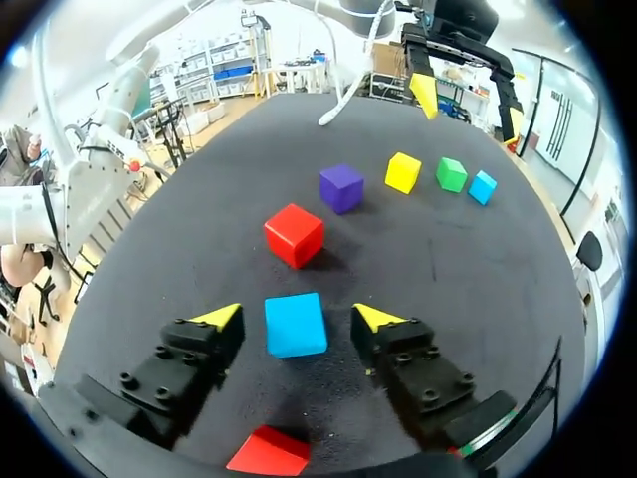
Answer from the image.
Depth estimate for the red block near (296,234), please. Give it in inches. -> 5.4 in.
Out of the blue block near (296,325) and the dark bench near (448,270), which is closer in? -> The blue block is in front.
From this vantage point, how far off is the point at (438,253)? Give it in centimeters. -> 15.8 cm or so.
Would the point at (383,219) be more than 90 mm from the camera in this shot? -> Yes
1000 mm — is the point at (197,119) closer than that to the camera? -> No
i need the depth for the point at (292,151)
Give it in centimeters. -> It's about 27.2 cm away.
